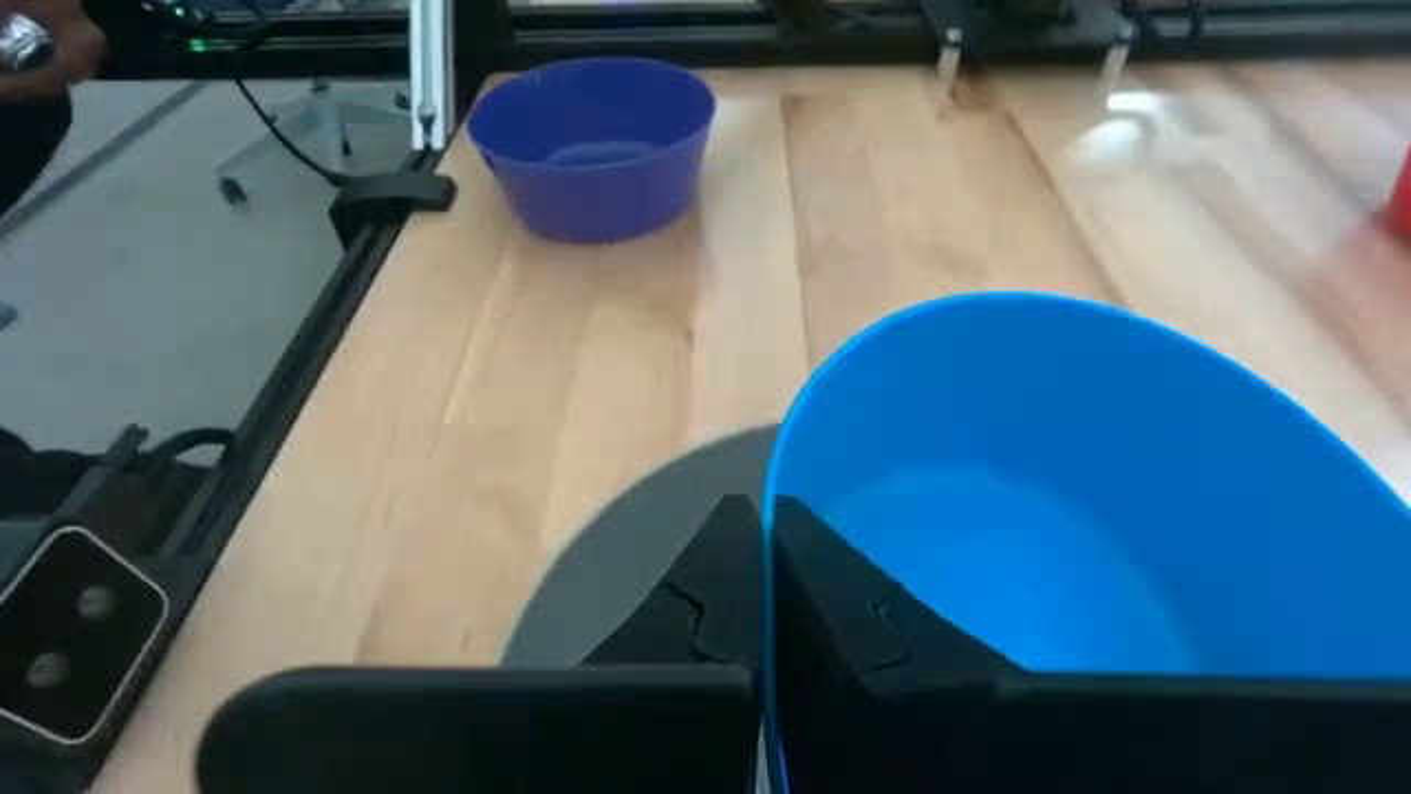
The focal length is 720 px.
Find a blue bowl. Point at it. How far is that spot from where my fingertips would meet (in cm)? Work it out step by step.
Where the fingertips would meet: pixel (768, 524), depth: about 10.9 cm
Blue bowl: pixel (589, 129), depth: about 39.8 cm
Ahead = object depth - fingertip depth = 39.8 - 10.9 = 28.9 cm
Right of the fingertips: about -7.1 cm
Down from the fingertips: about -17.1 cm
Distance = sqrt(ahead^2 + right^2 + down^2) = sqrt(28.9^2 + (-7.1)^2 + (-17.1)^2) = 34.3 cm
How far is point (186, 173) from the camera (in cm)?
212.9
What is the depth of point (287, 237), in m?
1.87
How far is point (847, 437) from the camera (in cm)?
13.0
